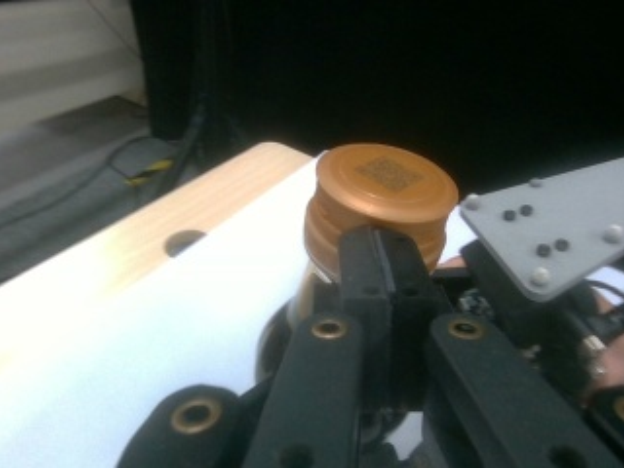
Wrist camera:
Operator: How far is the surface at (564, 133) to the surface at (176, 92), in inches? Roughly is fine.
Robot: 49 inches
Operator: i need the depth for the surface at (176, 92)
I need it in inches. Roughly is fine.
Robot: 59 inches
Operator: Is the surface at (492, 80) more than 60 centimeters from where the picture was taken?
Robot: Yes
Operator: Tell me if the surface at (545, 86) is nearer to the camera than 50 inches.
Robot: Yes
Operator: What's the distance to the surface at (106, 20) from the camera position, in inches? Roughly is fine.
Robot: 58 inches
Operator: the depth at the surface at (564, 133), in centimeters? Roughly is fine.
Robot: 73 centimeters
